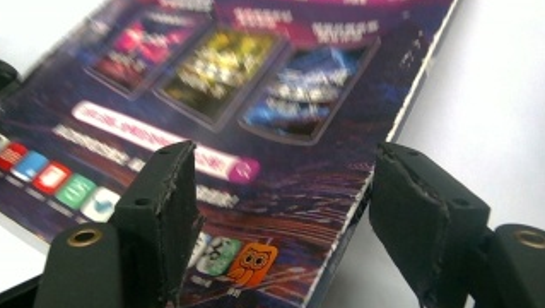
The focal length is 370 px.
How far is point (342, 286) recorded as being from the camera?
12.1 centimetres

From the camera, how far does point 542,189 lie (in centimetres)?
13.6

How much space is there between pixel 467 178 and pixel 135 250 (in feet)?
0.399

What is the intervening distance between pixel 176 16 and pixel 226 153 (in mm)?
108

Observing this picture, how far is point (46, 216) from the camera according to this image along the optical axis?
5.44 inches

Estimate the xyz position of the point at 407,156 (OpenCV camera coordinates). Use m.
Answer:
(0.032, 0.001, 0.091)

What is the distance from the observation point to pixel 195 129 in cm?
15.9

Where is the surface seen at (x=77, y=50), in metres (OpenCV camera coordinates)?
(-0.108, -0.057, 0.201)

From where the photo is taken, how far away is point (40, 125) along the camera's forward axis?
170 millimetres

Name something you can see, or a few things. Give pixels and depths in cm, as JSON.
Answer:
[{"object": "magazine", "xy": [260, 98], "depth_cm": 16.5}]

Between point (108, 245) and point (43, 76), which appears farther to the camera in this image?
point (43, 76)

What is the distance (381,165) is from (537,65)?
12.5cm

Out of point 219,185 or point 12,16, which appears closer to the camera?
point 219,185

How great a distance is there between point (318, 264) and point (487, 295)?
40 mm

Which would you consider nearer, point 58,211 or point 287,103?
point 58,211

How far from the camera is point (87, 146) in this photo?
6.29 inches

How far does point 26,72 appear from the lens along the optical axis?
0.675ft

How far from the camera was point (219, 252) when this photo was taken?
104mm
